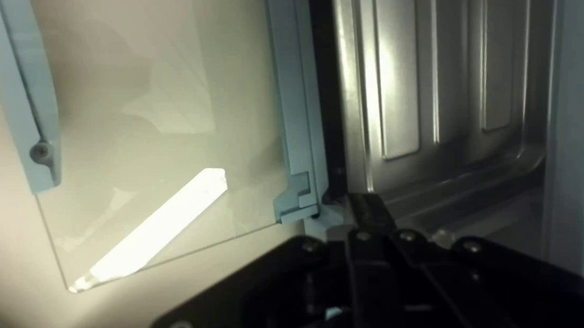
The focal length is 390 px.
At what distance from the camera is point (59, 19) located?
208 millimetres

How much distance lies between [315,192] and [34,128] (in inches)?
6.09

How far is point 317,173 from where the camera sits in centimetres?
24.5

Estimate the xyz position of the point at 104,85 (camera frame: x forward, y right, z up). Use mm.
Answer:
(224, -107, 45)

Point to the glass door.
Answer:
[160, 110]

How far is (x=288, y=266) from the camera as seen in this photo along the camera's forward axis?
110mm

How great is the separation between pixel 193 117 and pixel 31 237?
11.5cm

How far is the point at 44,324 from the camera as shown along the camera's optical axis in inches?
9.21

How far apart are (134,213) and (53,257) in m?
0.050

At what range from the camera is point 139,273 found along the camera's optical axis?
25.5cm

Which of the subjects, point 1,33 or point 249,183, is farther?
point 249,183

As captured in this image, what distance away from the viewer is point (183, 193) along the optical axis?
0.259 metres

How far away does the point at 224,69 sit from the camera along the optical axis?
0.836 ft

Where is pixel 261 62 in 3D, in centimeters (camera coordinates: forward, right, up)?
(26.6, -2.1, 6.9)

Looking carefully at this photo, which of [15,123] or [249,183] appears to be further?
[249,183]

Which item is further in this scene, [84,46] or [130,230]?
[130,230]

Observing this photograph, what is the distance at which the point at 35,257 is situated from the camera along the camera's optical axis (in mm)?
224

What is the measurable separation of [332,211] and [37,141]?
16.0 cm
